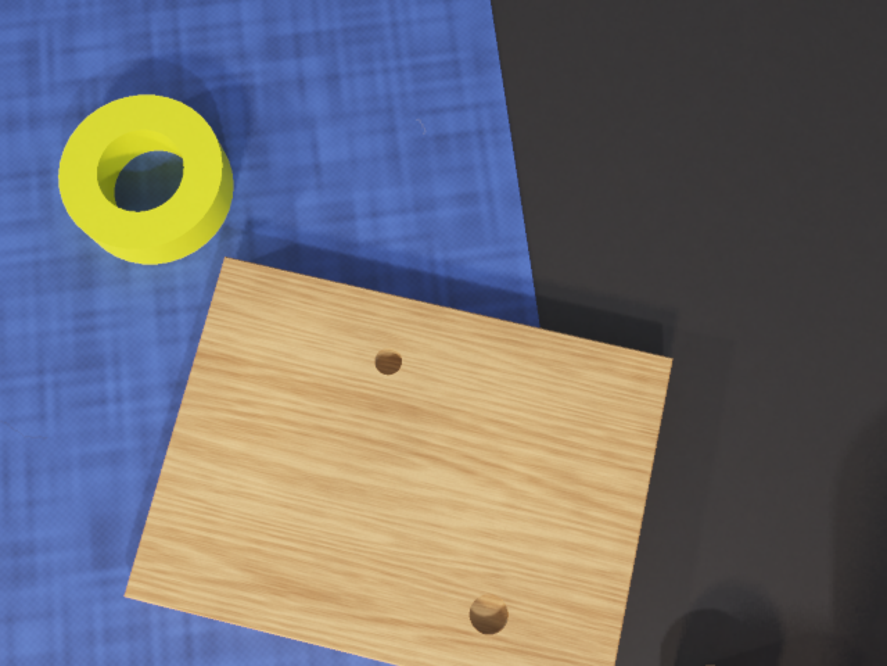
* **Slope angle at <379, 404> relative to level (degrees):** 0
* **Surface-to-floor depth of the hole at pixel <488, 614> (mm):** 6
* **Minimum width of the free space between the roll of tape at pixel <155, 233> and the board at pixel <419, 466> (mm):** 14
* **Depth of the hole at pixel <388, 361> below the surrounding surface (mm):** 8
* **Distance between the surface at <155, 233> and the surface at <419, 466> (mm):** 126
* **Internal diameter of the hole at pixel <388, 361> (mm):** 10
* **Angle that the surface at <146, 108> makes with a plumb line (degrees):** 90
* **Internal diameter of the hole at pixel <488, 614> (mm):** 13
